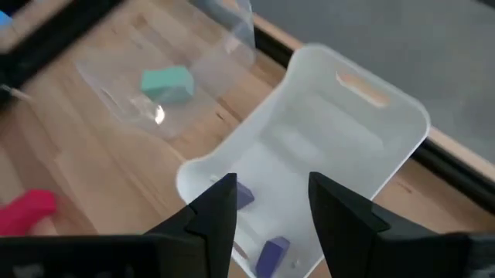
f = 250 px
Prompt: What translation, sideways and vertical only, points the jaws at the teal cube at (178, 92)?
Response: 9.1 centimeters to the left and 0.9 centimeters up

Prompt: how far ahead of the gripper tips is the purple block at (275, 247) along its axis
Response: approx. 5.5 centimeters

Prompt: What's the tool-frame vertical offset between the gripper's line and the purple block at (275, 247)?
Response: 8.9 centimeters down

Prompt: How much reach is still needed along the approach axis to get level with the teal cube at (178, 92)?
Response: approx. 17.6 centimeters

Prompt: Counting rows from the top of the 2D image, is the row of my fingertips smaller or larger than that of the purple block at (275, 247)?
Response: smaller

